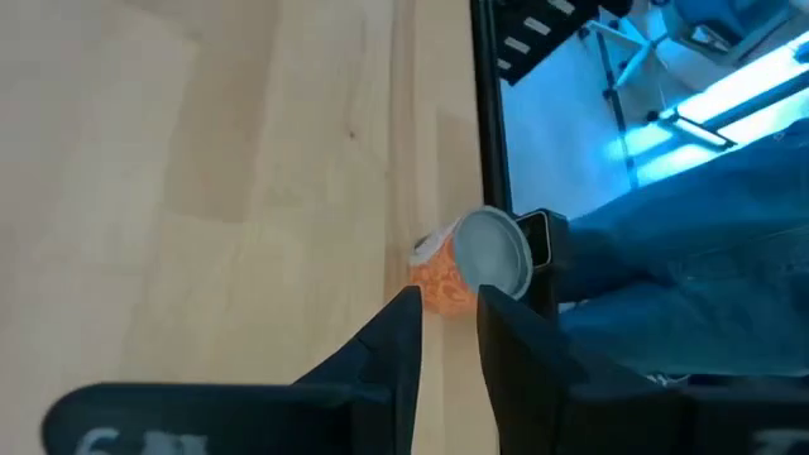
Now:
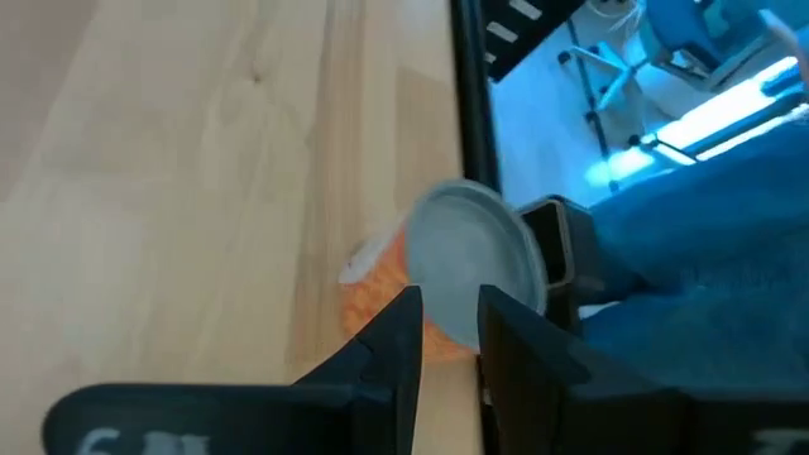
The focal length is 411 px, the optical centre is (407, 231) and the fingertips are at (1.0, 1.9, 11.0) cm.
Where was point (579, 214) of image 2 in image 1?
[559, 221]
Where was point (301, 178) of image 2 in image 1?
[383, 199]
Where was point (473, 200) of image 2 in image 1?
[491, 217]
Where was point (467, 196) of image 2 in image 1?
[488, 215]
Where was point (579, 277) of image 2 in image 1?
[554, 262]
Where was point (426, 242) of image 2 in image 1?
[464, 244]
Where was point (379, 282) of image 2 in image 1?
[438, 266]
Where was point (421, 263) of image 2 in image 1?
[461, 256]
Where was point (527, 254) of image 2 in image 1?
[521, 250]
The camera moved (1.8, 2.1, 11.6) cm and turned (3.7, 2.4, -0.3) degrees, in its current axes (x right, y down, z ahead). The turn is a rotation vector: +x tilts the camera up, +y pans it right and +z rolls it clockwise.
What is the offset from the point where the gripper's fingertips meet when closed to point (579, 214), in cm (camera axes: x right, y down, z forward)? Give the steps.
Match in image 1: (559, 221)
Lens distortion: small
Without the rotation = (559, 221) rotated by (-3.7, -2.4, 0.3) degrees = (540, 248)
Shift in x = 540 − 579 = -39 px
Pixels from centre = 540 − 407 = 133 px
Depth = (focal length × move right − pixels from centre × move ahead) ÷ shift = (411 × 1.8 − 133 × 11.6) ÷ (-39) = (739.8 − 1542.8) ÷ (-39) = -803 ÷ (-39) = 20.6 cm
Right of the camera = (x − centre x) × depth ÷ focal length = (579 − 407) × 20.6 ÷ 411 = 8.6 cm
Down from the camera = (y − centre y) × depth ÷ focal length = (214 − 231) × 20.6 ÷ 411 = -0.9 cm
Offset = (right, down, depth) − fingertips = (8.6, -0.9, 20.6) − (1.0, 1.9, 11.0) = (7.6, -2.8, 9.6) cm
Between the fingers? no
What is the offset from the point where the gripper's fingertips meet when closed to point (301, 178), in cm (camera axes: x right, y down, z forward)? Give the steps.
Match in image 1: (383, 199)
Lens distortion: small
Without the rotation = (383, 199) rotated by (-3.7, -2.4, 0.3) degrees = (366, 225)
Shift in x = 366 − 301 = 65 px
Pixels from centre = 366 − 407 = -41 px
Depth = (focal length × move right − pixels from centre × move ahead) ÷ shift = (411 × 1.8 − (-41) × 11.6) ÷ 65 = (739.8 − (-475.6)) ÷ 65 = 1215.4 ÷ 65 = 18.7 cm
Right of the camera = (x − centre x) × depth ÷ focal length = (301 − 407) × 18.7 ÷ 411 = -4.8 cm
Down from the camera = (y − centre y) × depth ÷ focal length = (178 − 231) × 18.7 ÷ 411 = -2.4 cm
Offset = (right, down, depth) − fingertips = (-4.8, -2.4, 18.7) − (1.0, 1.9, 11.0) = (-5.8, -4.3, 7.7) cm
Between the fingers? no
